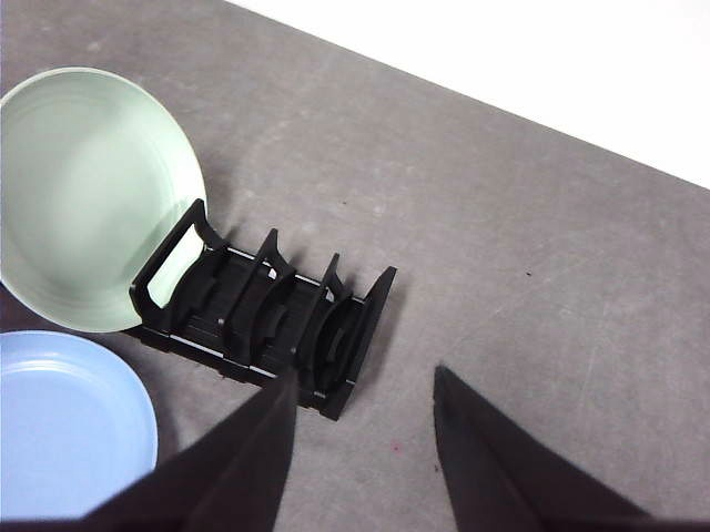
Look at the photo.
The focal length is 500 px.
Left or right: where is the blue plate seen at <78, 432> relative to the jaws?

left

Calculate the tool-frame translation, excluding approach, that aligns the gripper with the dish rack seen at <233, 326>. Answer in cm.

left by 11.3 cm, down by 13.5 cm

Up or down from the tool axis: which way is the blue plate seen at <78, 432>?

down

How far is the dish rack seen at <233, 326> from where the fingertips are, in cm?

~33.1 cm

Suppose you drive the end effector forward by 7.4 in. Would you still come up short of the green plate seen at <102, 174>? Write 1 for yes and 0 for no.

1

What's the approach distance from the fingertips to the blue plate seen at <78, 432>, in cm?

~19.9 cm

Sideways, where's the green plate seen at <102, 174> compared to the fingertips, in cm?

left by 21.1 cm

